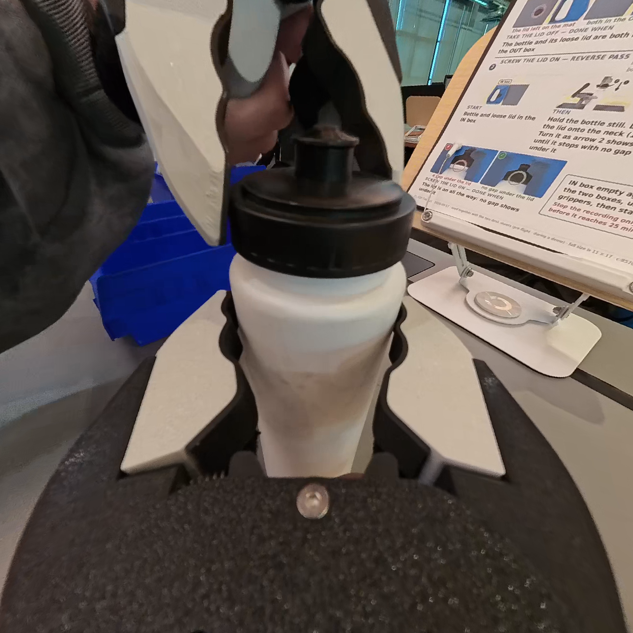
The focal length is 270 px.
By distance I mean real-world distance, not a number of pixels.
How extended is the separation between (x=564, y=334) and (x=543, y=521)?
1.389 feet

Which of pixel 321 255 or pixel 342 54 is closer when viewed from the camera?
pixel 321 255

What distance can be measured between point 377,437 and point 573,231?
298mm

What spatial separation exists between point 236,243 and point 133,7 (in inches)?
2.52

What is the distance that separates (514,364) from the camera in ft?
1.040

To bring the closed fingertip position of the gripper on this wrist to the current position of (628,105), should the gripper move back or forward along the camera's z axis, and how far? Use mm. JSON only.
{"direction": "forward", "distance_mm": 87}

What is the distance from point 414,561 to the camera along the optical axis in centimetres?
4.2

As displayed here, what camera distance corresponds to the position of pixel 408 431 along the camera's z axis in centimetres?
6.5

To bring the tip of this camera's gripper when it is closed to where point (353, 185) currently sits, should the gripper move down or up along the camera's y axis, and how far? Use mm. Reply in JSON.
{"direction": "up", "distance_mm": 31}

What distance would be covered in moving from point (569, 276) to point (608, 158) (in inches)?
4.30

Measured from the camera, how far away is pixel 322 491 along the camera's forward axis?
5.1cm

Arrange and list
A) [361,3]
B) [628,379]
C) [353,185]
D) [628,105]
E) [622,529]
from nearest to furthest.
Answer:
1. [353,185]
2. [361,3]
3. [622,529]
4. [628,105]
5. [628,379]

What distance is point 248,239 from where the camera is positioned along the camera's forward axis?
80 mm

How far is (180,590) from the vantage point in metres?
0.039

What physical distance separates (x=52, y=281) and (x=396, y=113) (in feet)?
0.674

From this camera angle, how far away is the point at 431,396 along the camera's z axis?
7.5cm

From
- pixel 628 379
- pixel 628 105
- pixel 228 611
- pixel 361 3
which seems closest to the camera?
pixel 228 611

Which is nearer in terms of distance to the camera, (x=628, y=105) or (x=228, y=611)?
(x=228, y=611)

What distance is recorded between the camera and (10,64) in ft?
0.344

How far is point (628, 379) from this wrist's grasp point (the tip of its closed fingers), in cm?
40.0

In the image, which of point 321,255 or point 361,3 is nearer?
point 321,255

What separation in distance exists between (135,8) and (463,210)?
1.059 ft

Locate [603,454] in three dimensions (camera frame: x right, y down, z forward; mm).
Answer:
(255, 123, 236)

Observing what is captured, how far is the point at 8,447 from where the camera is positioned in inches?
8.78

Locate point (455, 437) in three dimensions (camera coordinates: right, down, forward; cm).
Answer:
(3.4, 2.9, 6.4)

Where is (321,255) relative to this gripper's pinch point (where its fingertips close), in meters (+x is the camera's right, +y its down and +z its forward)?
(0.002, -0.007, -0.068)

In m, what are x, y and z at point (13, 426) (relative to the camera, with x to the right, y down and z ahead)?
(-0.271, 0.098, 0.237)
